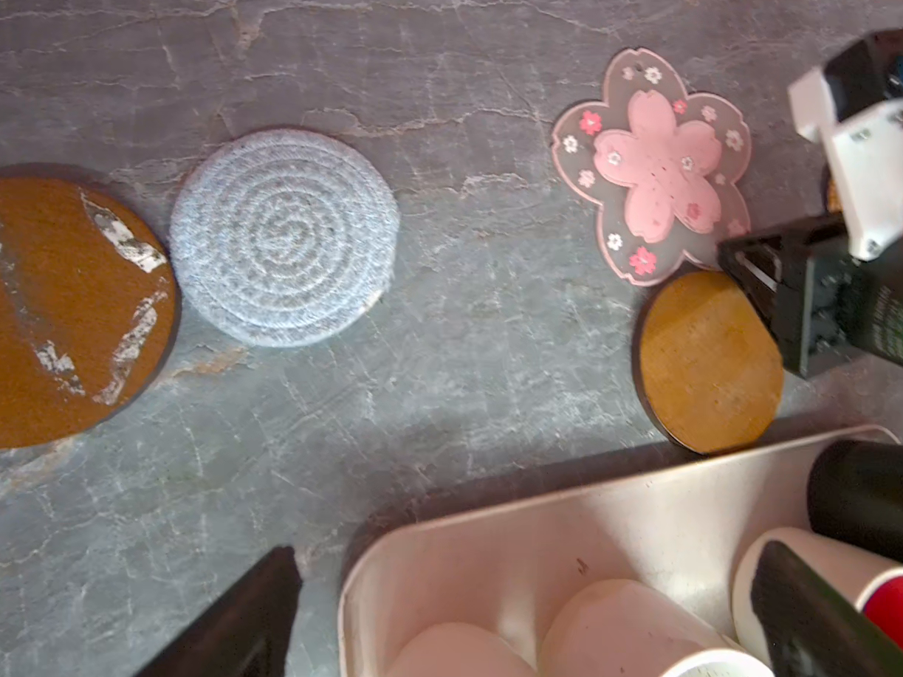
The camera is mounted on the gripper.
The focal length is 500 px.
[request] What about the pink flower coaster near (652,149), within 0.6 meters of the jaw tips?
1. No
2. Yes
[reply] 2
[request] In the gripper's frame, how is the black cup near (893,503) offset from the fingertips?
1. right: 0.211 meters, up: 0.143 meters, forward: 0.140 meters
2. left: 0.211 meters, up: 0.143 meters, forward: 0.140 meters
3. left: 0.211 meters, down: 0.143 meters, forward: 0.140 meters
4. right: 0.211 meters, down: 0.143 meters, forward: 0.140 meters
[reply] 4
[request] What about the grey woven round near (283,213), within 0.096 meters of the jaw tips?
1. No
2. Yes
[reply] 1
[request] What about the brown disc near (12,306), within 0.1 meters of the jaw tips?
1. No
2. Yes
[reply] 1
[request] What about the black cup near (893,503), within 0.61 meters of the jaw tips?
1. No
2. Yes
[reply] 2
